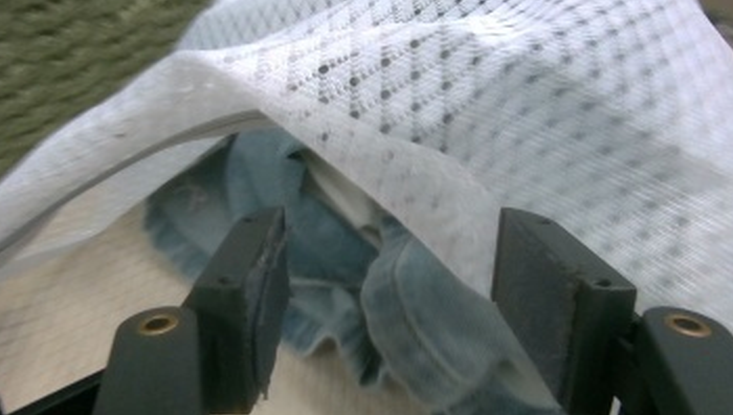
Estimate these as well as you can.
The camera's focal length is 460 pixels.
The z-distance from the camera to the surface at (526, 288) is 8 cm.
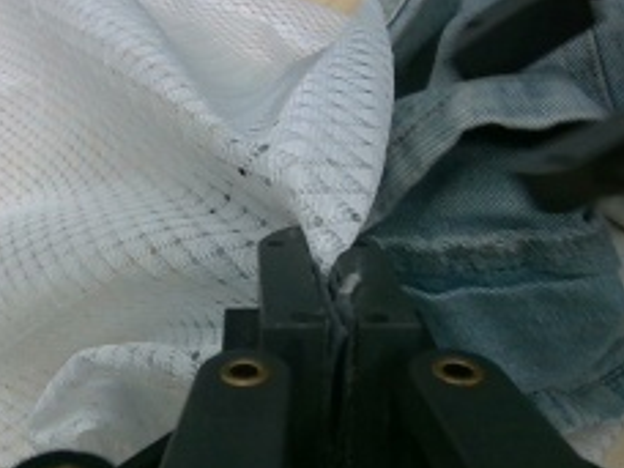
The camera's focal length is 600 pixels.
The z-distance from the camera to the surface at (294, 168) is 13 cm.
